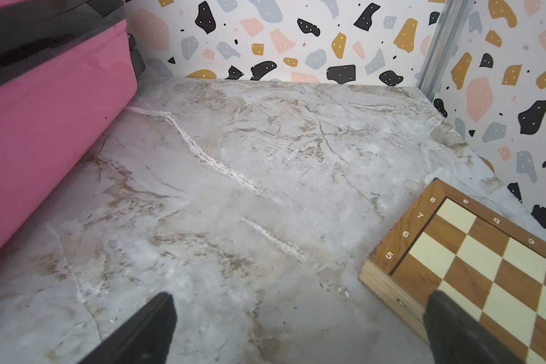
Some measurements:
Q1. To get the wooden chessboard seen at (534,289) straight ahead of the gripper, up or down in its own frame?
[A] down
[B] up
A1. [A]

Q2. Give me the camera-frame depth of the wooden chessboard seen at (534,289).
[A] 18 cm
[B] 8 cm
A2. [A]

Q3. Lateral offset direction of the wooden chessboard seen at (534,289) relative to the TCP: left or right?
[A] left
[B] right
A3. [B]

